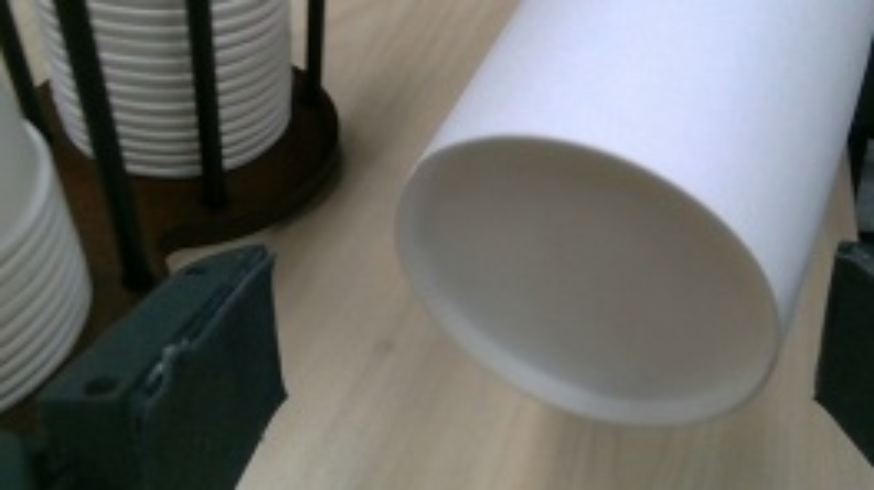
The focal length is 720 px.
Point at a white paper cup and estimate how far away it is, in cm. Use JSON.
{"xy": [617, 187], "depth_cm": 8.2}
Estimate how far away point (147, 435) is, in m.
0.06
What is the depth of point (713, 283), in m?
0.09
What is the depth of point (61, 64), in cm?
20.7
